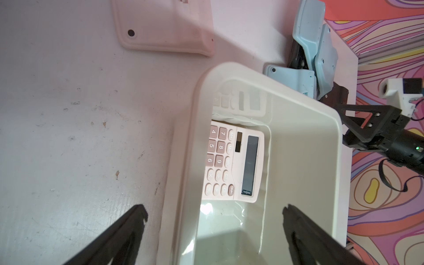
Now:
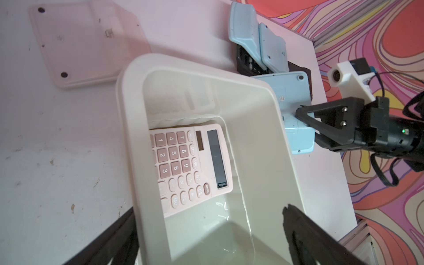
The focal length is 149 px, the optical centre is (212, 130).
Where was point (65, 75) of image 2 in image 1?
[132, 33]
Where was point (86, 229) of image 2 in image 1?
[126, 197]
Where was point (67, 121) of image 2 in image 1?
[123, 84]
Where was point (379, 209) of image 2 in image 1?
[370, 238]
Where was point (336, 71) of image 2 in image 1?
moved
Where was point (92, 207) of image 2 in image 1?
[134, 178]
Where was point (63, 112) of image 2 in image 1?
[121, 73]
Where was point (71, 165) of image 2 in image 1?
[121, 131]
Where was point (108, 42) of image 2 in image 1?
[179, 7]
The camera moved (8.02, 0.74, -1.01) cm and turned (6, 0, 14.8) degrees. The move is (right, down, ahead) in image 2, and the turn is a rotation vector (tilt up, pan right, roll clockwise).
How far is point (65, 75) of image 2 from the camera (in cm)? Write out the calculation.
Same point in image 1: (132, 33)
Lens distortion: small, but non-square pixels can throw off triangulation
Estimated depth ≈ 21.2 cm
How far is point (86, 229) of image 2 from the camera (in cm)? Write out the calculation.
Same point in image 1: (126, 197)
Lens distortion: small, but non-square pixels can throw off triangulation
Estimated depth ≈ 19.7 cm
